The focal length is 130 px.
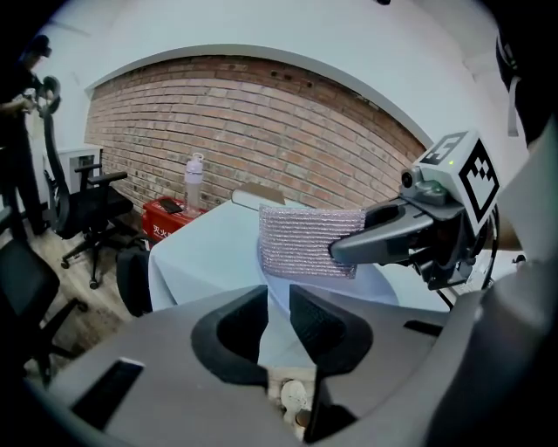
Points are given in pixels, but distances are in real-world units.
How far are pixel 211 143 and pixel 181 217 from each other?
16.84 inches

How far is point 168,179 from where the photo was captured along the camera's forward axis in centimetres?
67.3

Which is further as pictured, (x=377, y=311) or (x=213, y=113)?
(x=213, y=113)

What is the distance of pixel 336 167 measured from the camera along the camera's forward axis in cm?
65.9

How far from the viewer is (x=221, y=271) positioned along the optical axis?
0.157m

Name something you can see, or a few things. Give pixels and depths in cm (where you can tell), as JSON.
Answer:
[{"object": "scrubber", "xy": [305, 244], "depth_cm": 14.1}, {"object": "red box", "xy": [166, 219], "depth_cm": 55.2}, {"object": "water bottle", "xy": [193, 184]}, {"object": "brick wall", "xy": [262, 114], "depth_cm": 56.5}]

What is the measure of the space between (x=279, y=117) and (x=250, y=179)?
0.359 metres

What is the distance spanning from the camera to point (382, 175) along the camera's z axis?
66.4 centimetres

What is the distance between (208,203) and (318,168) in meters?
0.662

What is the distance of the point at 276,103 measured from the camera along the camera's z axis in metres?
0.543

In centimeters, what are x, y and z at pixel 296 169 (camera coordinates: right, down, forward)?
(8.4, -27.3, 66.7)

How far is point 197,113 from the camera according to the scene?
1.782 feet

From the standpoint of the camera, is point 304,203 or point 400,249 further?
point 304,203

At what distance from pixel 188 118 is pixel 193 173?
1.286 ft

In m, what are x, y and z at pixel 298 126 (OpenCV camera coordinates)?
(0.095, -0.489, 0.587)

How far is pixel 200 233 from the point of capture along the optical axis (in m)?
0.209

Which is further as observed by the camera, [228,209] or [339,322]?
[228,209]

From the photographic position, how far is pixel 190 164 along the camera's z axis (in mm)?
507
